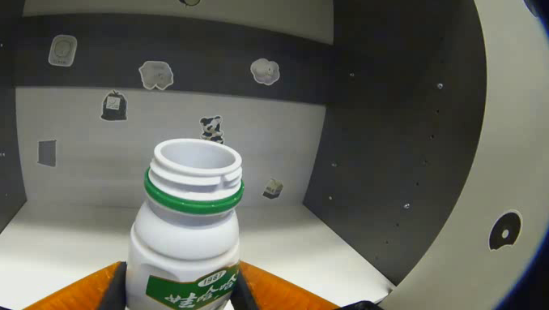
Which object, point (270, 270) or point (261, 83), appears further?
point (261, 83)

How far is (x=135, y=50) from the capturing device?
0.27 metres

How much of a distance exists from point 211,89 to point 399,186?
0.29 metres

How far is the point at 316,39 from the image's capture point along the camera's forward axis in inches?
15.51

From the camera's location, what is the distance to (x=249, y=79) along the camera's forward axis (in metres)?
0.36

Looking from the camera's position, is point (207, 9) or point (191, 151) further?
point (207, 9)

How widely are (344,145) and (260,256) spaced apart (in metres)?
0.23

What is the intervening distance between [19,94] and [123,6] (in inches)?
7.92

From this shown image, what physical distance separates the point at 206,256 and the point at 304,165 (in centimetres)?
39.1

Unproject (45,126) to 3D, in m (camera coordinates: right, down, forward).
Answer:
(-0.297, -0.041, 0.241)

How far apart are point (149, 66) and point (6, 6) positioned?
22.0 centimetres

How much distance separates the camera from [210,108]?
0.35 meters

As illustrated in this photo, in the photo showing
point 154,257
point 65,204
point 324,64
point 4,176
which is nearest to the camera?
point 154,257

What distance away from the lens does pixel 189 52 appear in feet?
1.01

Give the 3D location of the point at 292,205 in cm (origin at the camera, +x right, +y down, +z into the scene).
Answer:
(3.9, 10.8, 49.2)

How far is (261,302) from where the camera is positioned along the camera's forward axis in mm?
99

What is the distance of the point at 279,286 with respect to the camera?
0.372 ft

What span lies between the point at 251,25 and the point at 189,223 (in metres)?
0.35

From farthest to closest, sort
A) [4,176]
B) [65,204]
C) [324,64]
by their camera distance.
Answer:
[324,64] → [65,204] → [4,176]

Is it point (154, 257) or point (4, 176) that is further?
point (4, 176)

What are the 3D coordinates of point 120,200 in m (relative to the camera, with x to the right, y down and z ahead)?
(-0.227, 0.083, 0.335)

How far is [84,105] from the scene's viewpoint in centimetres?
26.1

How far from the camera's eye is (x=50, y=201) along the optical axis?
11.00 inches
